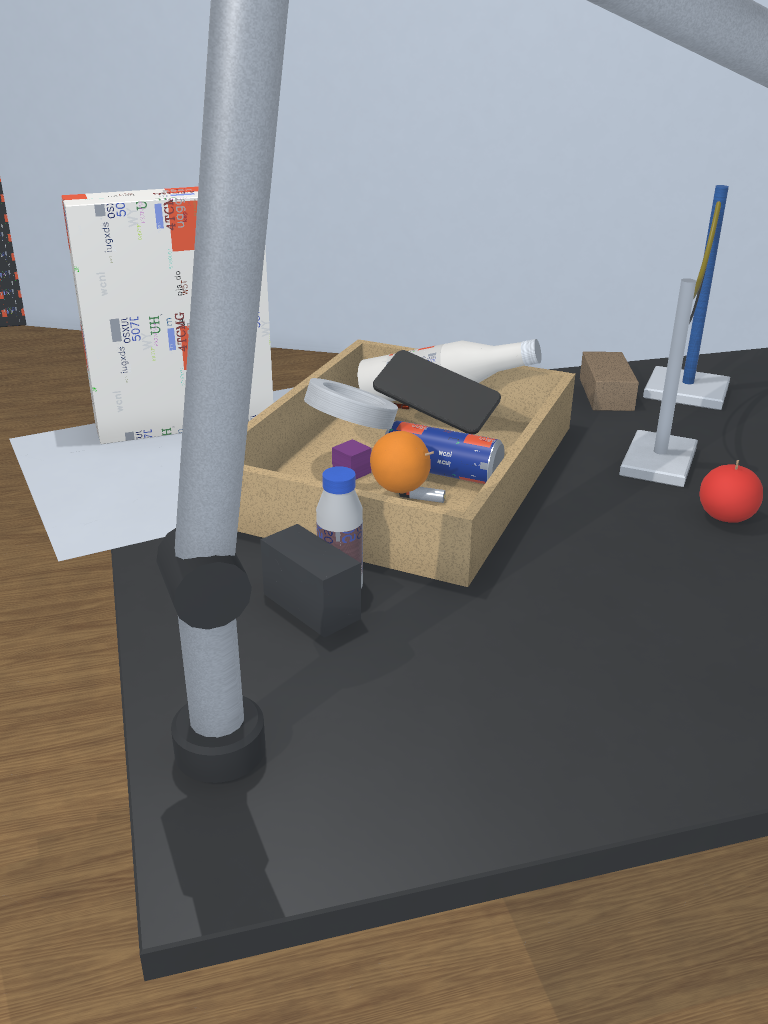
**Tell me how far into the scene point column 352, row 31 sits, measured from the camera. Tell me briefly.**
Point column 352, row 31 sits about 3.15 metres away.

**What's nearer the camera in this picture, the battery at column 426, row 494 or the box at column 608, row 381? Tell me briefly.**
Should be the battery.

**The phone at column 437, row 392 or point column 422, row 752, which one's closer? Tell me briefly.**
Point column 422, row 752 is nearer the lens.

